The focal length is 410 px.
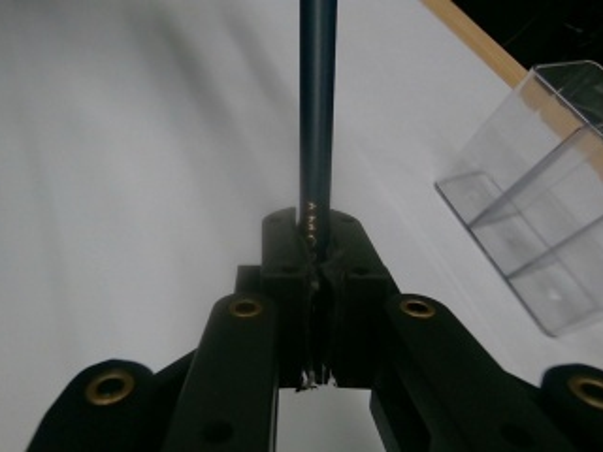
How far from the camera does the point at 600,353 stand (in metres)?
0.268

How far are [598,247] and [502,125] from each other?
0.085 m

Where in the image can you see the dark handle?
(317,104)

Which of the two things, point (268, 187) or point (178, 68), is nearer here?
point (268, 187)

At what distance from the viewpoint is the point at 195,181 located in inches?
9.87

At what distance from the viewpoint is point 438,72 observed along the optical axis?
1.347 ft

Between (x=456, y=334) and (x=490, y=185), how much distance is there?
23.0cm

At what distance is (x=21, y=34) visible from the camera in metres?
0.279

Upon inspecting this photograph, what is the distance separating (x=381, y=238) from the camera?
26.8cm

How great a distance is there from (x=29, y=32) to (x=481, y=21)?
155.4 centimetres

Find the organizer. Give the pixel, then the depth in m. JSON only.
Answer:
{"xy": [575, 198], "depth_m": 0.230}

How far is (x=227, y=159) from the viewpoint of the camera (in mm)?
269

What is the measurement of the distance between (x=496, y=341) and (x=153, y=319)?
0.641 feet

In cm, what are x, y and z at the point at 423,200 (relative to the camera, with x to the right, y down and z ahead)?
(8.6, -1.8, 30.0)

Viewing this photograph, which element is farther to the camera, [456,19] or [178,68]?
[456,19]

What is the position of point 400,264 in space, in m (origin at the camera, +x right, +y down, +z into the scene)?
(0.061, 0.024, 0.261)

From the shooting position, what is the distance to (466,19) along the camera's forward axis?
0.551 metres

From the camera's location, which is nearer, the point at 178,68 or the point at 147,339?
the point at 147,339

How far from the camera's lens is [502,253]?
27.7 centimetres
